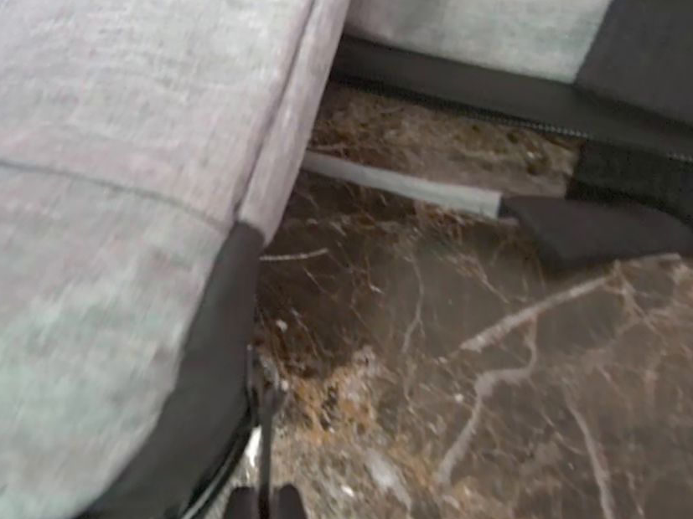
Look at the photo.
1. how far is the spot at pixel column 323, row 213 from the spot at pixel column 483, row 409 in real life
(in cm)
About 7.2 centimetres.
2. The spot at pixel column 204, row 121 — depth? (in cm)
The spot at pixel column 204, row 121 sits about 10.2 centimetres away.
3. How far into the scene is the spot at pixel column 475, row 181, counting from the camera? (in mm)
The camera is 183 millimetres from the spot at pixel column 475, row 181.
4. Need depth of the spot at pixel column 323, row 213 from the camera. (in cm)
Somewhere near 19.0 centimetres.
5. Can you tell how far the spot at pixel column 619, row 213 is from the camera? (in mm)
Somewhere near 161 millimetres.
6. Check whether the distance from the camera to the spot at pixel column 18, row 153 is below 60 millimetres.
no
